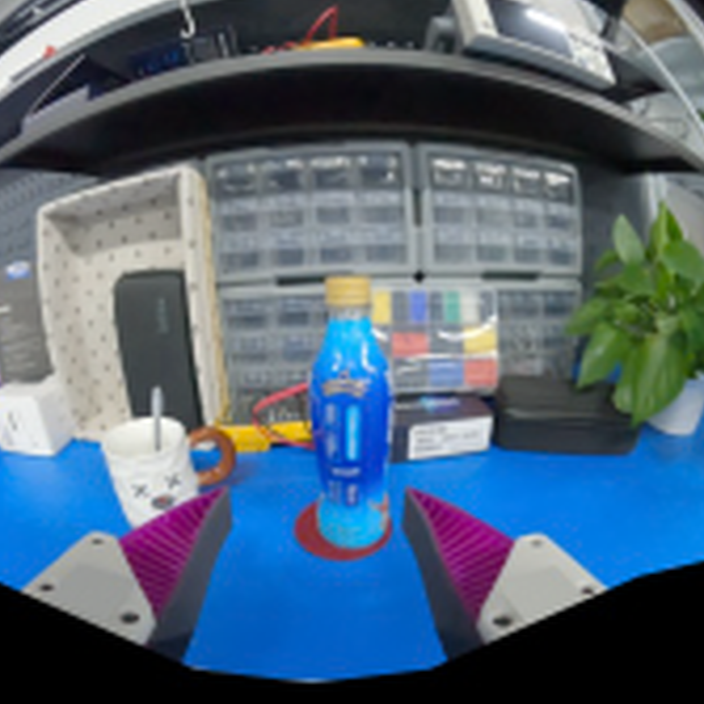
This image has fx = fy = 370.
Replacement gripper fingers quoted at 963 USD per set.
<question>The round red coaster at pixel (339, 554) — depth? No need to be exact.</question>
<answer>roughly 11 in</answer>
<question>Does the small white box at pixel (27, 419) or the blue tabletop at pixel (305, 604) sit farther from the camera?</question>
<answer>the small white box</answer>
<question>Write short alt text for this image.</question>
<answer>A gripper's two jaws face a blue bottle with a gold cap, with a face-printed mug off to the left.</answer>
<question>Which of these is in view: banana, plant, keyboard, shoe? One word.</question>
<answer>Plant</answer>
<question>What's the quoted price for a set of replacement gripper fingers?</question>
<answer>The quote is 963 USD per set.</answer>
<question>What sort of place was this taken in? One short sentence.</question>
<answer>It's a workbench with a shelf above and parts organizers at the back.</answer>
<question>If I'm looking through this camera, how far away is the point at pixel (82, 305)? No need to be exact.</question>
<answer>roughly 18 in</answer>
